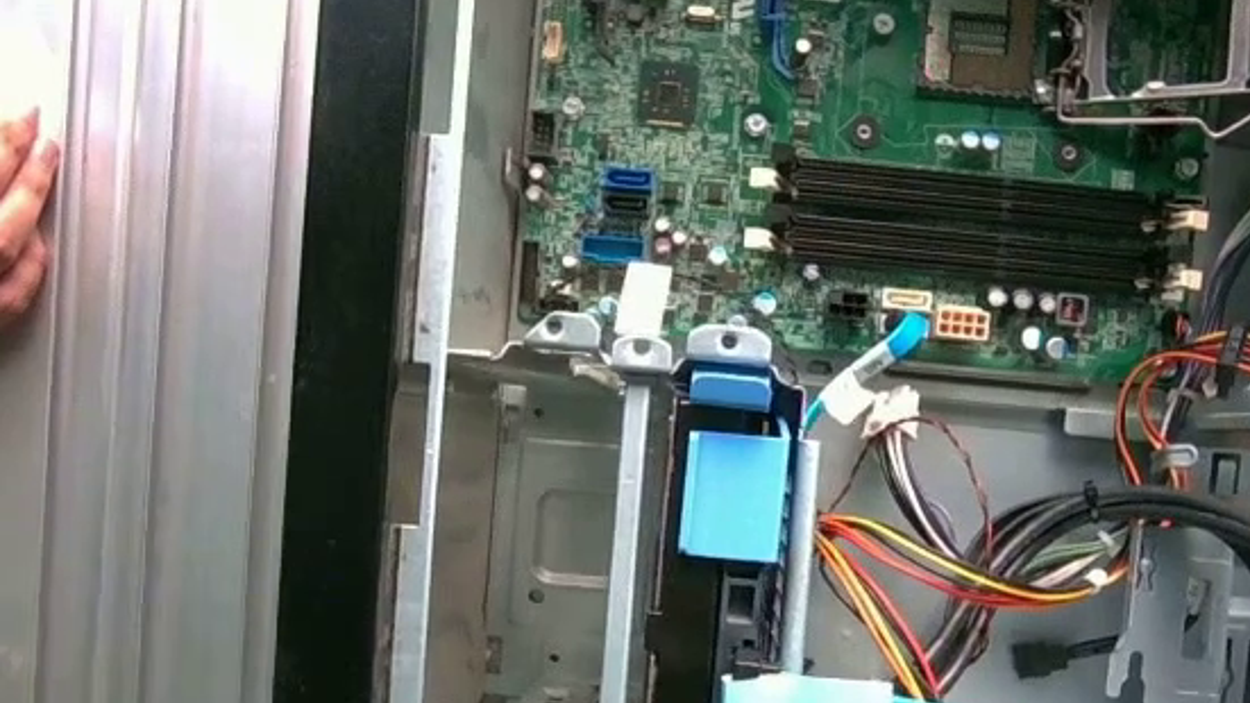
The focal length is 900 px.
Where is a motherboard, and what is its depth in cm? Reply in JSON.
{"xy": [795, 107], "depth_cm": 32.3}
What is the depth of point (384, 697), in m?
0.18
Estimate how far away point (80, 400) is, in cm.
34.3
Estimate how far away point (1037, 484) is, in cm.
34.3
